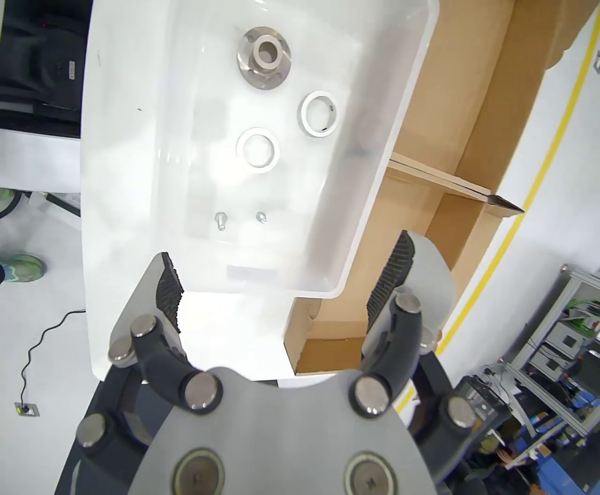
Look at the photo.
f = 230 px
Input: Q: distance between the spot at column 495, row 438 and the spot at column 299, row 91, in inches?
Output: About 135.8 in apart.
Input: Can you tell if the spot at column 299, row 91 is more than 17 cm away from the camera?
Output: yes
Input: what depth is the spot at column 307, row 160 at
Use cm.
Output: That's 28.6 cm.
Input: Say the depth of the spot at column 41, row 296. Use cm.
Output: About 90.3 cm.
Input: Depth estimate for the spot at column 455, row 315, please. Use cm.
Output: 172.9 cm or so.
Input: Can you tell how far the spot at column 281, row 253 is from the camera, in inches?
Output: I'd estimate 12.8 in.
